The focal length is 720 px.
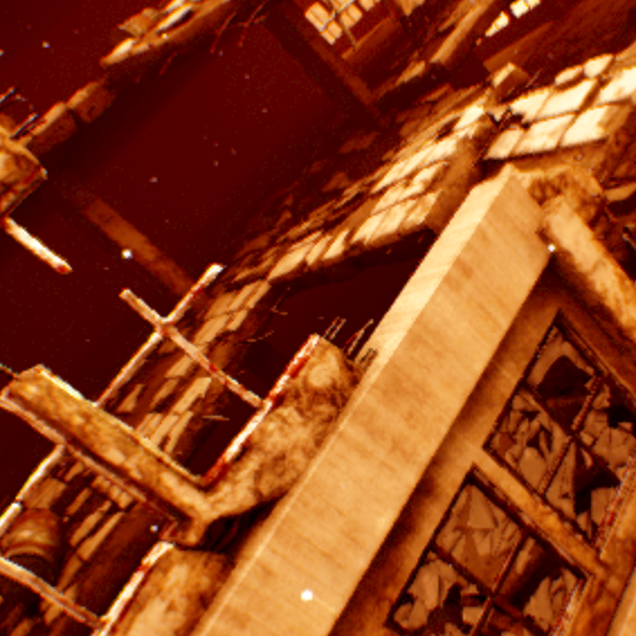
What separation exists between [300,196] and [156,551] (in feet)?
32.7

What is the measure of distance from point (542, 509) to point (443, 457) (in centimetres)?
102

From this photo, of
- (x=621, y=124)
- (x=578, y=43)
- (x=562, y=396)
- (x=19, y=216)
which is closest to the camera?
(x=621, y=124)

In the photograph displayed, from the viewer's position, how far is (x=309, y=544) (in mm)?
4207

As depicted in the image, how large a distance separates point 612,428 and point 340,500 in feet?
11.6

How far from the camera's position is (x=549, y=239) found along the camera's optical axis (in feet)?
17.3

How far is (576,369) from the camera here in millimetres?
7436

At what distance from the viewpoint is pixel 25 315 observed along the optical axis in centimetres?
1789

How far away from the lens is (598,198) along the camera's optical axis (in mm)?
5885

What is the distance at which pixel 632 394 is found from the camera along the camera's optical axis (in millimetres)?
5836

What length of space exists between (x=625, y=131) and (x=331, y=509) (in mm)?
4332

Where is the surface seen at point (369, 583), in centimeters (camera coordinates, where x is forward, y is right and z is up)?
(449, 35, -169)

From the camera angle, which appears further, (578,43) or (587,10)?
(587,10)

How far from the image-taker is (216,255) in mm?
14978

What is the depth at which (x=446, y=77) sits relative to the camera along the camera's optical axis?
11904 millimetres

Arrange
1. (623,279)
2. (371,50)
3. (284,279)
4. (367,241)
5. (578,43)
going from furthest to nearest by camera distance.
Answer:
(371,50), (578,43), (284,279), (367,241), (623,279)

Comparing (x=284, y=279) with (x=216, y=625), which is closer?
(x=216, y=625)

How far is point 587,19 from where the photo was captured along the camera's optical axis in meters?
18.2

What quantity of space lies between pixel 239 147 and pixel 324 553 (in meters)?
17.8

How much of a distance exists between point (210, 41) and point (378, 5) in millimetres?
18412

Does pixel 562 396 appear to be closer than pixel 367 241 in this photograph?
Yes

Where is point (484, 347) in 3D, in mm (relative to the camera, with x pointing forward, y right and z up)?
(4963, 1197, -215)

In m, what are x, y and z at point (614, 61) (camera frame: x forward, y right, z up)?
(6.99, 3.00, 2.56)
